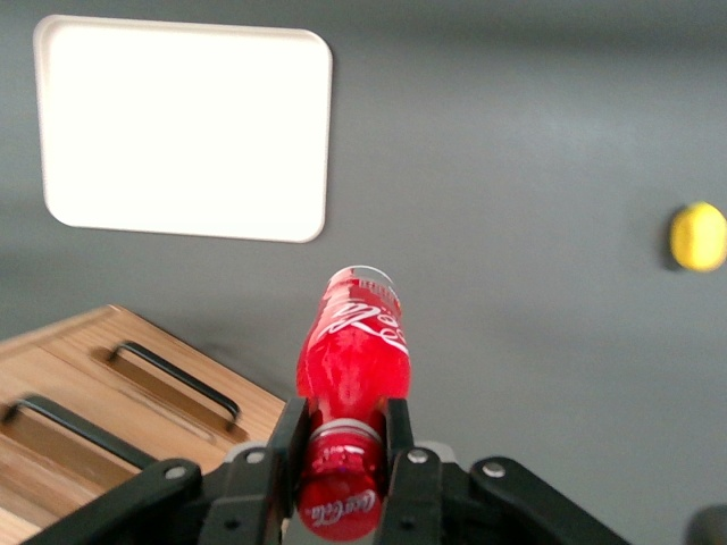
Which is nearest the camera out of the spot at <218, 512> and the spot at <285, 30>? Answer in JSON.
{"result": "spot at <218, 512>"}
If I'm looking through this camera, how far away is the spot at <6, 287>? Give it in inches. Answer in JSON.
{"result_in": 24.1}
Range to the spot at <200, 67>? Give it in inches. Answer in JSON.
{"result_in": 22.0}
